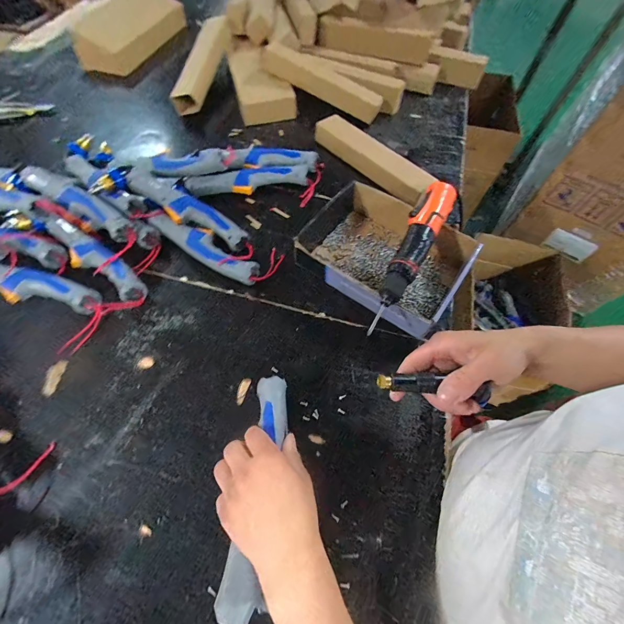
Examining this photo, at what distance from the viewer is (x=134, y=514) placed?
0.367 metres

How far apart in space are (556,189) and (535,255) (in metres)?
0.224

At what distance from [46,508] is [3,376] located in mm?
195

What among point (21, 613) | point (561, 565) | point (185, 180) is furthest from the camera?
point (185, 180)

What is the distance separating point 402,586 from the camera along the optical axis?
0.338 m

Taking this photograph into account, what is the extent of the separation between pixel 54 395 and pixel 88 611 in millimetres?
254

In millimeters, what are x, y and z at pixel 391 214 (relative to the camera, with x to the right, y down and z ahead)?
(137, -167, 536)

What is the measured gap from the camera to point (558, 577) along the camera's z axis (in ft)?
0.698

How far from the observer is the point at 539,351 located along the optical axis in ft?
1.023

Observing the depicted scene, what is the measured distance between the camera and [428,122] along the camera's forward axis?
730mm

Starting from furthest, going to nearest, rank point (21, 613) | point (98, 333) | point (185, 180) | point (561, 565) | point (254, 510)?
point (185, 180)
point (98, 333)
point (21, 613)
point (254, 510)
point (561, 565)

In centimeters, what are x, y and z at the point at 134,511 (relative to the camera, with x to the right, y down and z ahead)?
(-21.0, 23.5, 36.8)

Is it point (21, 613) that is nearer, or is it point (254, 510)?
point (254, 510)

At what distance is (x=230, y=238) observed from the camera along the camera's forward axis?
20.41 inches

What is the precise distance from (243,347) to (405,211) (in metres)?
0.340

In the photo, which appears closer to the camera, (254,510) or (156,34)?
(254,510)

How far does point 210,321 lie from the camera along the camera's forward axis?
18.89 inches

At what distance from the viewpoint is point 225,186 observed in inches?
22.60

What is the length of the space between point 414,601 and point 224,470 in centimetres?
24.8

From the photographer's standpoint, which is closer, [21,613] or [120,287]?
[21,613]

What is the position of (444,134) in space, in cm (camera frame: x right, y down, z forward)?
(30.5, -40.8, 71.6)

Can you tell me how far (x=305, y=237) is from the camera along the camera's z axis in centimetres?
56.0

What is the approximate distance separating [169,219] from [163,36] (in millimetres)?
733
